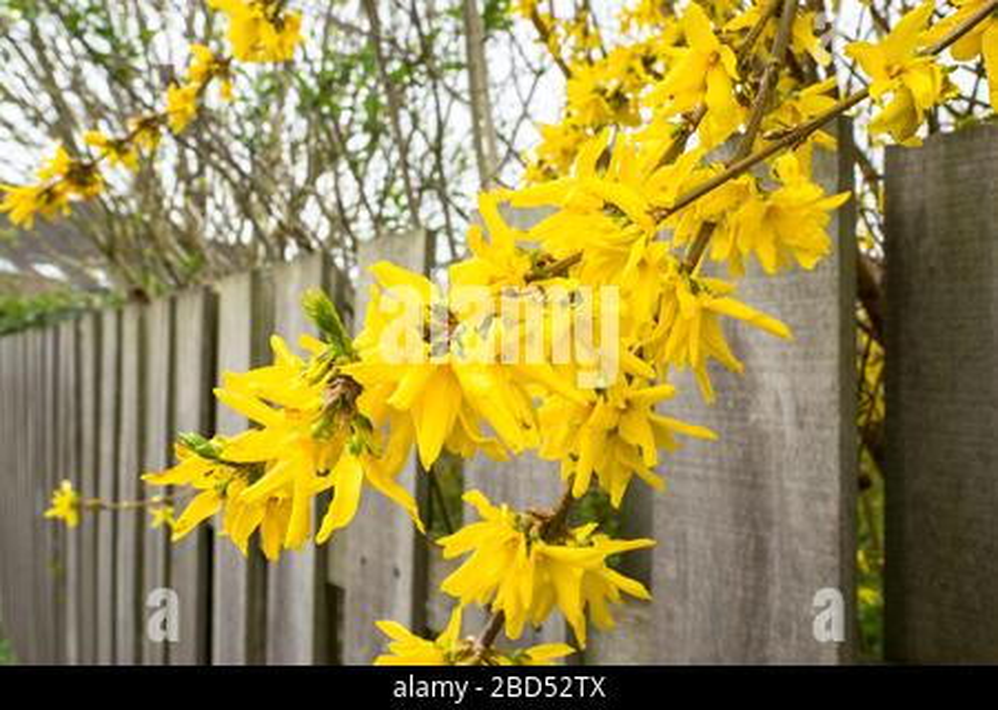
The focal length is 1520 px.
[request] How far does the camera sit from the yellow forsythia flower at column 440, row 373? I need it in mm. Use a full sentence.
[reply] The depth of the yellow forsythia flower at column 440, row 373 is 272 millimetres.
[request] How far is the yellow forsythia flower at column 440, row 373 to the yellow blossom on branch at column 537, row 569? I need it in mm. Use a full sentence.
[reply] distance from the yellow forsythia flower at column 440, row 373 to the yellow blossom on branch at column 537, row 569 is roughly 68 millimetres
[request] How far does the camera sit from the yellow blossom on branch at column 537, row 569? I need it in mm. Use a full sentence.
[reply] Looking through the camera, the yellow blossom on branch at column 537, row 569 is about 323 millimetres away.
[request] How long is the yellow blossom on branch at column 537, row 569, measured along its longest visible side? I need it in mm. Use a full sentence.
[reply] Measured along its longest side, the yellow blossom on branch at column 537, row 569 is about 46 millimetres.
